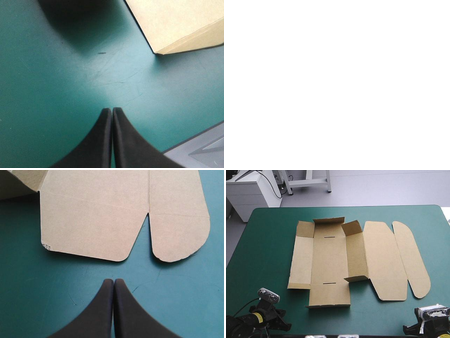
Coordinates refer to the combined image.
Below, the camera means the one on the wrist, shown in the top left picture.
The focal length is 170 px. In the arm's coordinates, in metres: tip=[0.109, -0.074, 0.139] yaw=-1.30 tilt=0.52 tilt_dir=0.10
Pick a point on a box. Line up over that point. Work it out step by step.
Box: at (175, 24)
Going straight down, the gripper lands at: (105, 113)
Error right in the image ≈ 0.089 m
Error up in the image ≈ 0.105 m
Image right, in the arm's axes = (cos(yaw), sin(yaw)) = (cos(-1.30), sin(-1.30)) = (0.267, -0.964)
Image up, in the arm's axes = (-sin(yaw), cos(yaw)) = (0.964, 0.267)
Move = error right × image right + error up × image up = 0.089 × (0.267, -0.964) + 0.105 × (0.964, 0.267) = (0.125, -0.058) m
Goal = tip + move = (0.109, -0.074) + (0.125, -0.058) = (0.234, -0.132) m
Distance to move = √(0.125² + (-0.058)²) = 0.138 m
Lined up already (within 0.02 m)? 0.138 ≥ 0.02, so no
